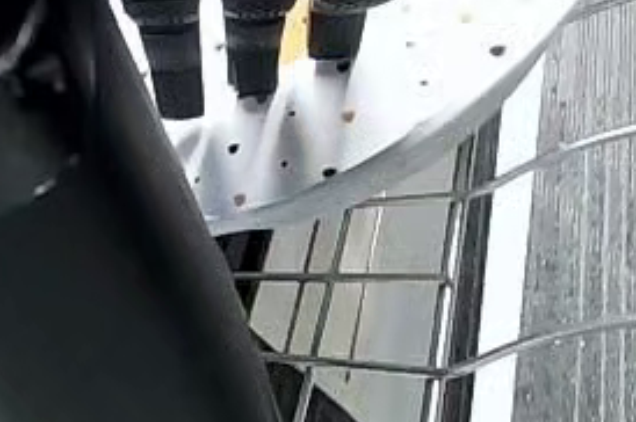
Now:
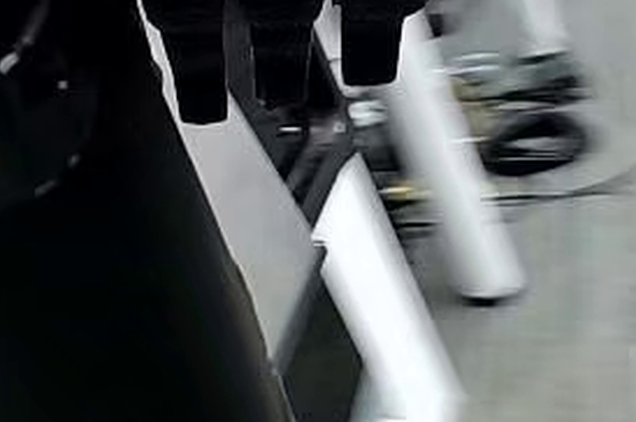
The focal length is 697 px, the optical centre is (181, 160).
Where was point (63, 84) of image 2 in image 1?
on the gripper
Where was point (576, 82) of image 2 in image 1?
out of view
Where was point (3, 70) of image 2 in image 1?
on the gripper
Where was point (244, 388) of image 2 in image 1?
on the gripper
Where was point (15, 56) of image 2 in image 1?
on the gripper
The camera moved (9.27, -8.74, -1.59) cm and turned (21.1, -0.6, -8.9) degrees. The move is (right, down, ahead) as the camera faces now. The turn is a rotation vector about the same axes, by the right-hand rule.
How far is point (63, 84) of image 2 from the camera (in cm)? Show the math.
Same point in image 1: it moves with the camera, so can't triangulate
Depth ≈ 6.2 cm
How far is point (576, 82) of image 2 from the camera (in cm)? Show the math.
Same point in image 1: out of view, so can't triangulate
Depth ≈ 114.3 cm
